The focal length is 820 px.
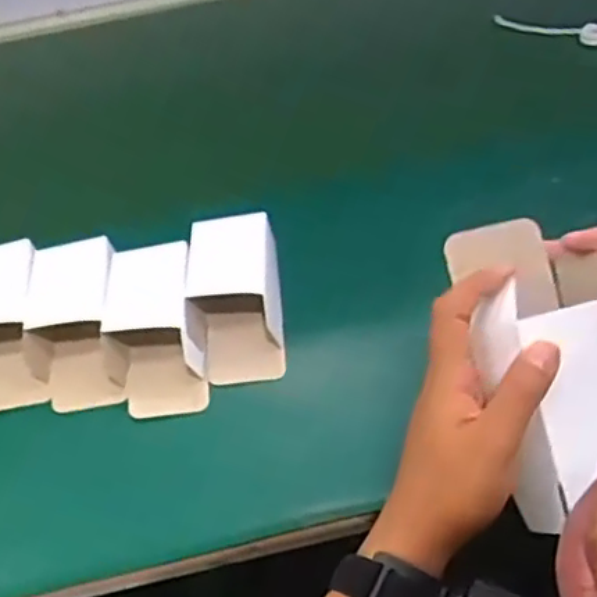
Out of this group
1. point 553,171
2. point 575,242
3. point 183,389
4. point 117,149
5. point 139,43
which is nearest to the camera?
point 575,242

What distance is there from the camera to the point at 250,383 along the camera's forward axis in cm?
65.6

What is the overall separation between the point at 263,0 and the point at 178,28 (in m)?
0.136

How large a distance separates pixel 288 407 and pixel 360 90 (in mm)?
689

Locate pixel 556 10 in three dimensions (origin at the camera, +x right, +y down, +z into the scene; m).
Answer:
(0.355, -0.396, 1.141)

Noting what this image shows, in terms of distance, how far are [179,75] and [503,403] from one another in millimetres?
964

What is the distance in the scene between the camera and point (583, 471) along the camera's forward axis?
1.376 ft

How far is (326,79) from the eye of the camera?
120.6 cm

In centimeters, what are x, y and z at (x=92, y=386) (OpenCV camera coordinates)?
(-16.6, 7.2, 66.1)

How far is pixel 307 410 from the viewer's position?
2.182 feet

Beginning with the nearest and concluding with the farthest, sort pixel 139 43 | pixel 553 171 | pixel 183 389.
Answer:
pixel 183 389
pixel 553 171
pixel 139 43

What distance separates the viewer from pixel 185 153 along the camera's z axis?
1415 millimetres

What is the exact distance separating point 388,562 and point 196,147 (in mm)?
1088

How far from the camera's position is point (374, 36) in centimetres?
116.1

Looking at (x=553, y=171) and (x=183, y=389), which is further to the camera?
(x=553, y=171)

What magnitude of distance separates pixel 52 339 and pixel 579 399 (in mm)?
426

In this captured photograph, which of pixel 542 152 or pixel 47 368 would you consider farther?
pixel 542 152

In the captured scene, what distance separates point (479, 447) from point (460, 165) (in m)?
0.435

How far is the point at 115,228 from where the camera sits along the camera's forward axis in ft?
5.138

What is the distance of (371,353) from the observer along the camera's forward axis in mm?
652

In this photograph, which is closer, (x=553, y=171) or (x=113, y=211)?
(x=553, y=171)

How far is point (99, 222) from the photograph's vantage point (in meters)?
1.571

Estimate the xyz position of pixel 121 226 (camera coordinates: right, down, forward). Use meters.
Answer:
(-0.335, -0.135, 1.565)
